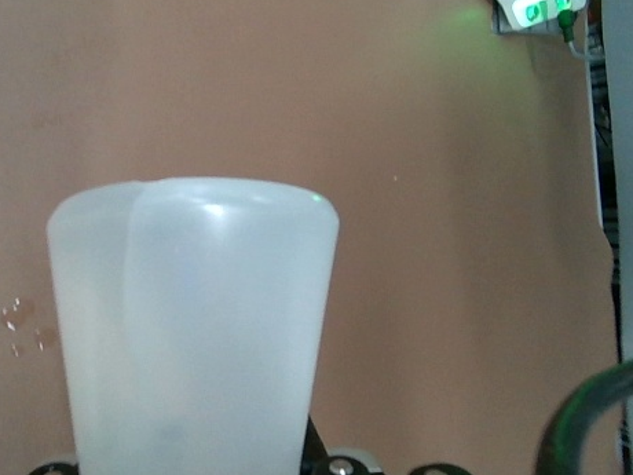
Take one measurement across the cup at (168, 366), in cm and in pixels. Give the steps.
Actual size ≈ 5.5 cm
Edge pixels: (65, 366), (314, 366)
Size in pixels = 314 − 65 = 249 px
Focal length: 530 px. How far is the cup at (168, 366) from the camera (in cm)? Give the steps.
Depth = focal length × actual size / size in pixels = 530 × 5.5 / 249 = 11.7 cm
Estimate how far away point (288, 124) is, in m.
0.407
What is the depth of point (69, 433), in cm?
31.8
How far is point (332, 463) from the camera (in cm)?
11.6
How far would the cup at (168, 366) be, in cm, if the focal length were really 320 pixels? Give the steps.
Depth = focal length × actual size / size in pixels = 320 × 5.5 / 249 = 7.1 cm
